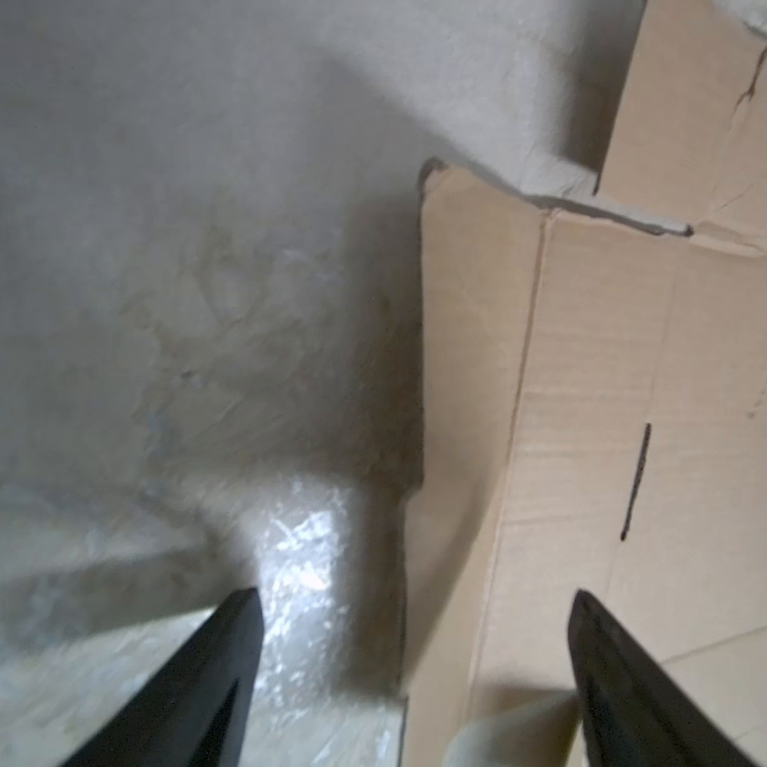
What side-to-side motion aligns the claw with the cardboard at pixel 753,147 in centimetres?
10.3 to the right
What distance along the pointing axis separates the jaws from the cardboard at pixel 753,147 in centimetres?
7.8
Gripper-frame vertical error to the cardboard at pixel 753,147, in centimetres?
8.6 up
